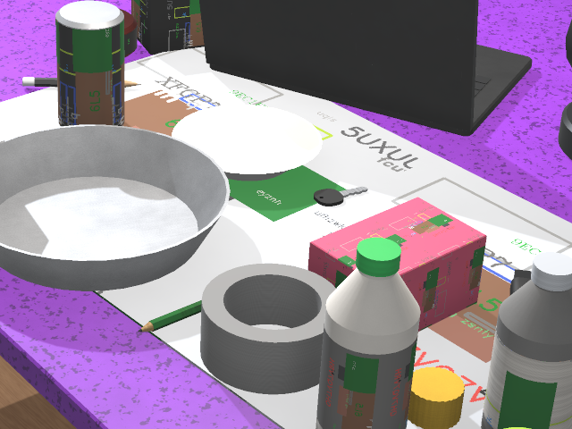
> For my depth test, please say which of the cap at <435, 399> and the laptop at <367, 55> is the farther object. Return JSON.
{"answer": "laptop"}
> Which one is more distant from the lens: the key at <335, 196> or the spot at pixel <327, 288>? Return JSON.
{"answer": "key at <335, 196>"}
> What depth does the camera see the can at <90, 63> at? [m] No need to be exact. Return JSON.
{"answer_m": 1.4}
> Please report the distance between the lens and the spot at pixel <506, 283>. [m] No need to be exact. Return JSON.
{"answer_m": 1.2}
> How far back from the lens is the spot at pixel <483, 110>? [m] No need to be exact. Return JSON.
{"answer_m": 1.5}
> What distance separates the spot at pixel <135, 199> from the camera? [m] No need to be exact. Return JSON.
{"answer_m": 1.3}
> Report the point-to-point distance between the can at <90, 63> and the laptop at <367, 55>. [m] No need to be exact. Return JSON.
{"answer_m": 0.3}
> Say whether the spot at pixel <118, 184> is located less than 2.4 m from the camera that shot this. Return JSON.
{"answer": true}
